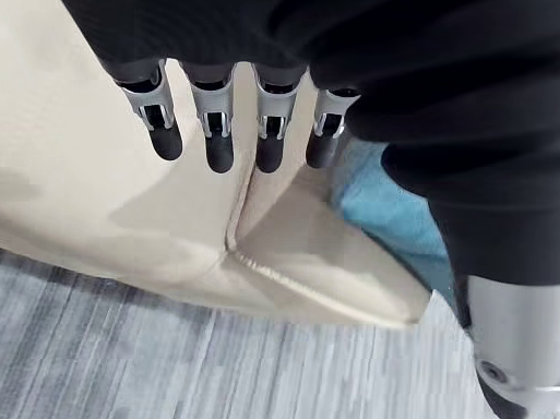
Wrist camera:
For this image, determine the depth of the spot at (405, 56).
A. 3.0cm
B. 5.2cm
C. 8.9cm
B
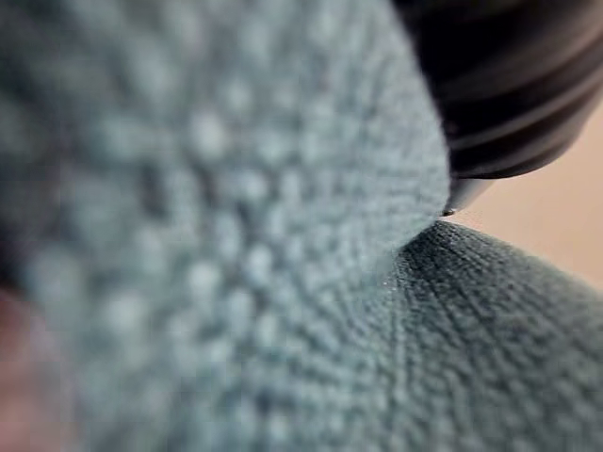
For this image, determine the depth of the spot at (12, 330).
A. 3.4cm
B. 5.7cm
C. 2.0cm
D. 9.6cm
A
